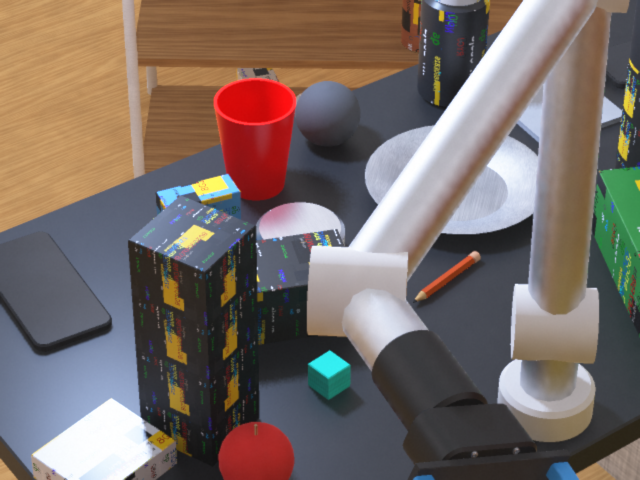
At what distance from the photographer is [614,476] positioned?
8.952 ft

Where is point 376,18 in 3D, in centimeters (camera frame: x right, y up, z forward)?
(9.7, 38.2, 323.4)

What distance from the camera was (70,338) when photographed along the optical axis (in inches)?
66.12

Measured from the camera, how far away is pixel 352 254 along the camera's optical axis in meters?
1.303

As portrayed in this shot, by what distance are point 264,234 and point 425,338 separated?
523 millimetres

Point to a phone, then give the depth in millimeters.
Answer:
(48, 293), 1725 millimeters

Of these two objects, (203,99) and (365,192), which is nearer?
(365,192)

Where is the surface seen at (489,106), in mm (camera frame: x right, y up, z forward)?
(122, 96, 1356)

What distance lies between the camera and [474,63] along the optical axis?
194.5cm

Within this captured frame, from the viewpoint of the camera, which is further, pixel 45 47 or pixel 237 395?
pixel 45 47

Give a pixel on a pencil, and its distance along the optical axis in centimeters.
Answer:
(448, 276), 174.8 centimeters

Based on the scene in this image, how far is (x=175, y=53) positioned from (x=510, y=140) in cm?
133.2

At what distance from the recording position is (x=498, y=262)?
5.834 ft

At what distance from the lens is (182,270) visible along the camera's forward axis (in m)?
1.446

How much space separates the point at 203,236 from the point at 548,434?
0.347 meters

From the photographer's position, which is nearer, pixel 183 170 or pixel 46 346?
pixel 46 346

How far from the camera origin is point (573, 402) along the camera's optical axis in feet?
5.176

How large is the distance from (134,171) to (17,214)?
0.711 feet

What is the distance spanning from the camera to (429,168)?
133.4cm
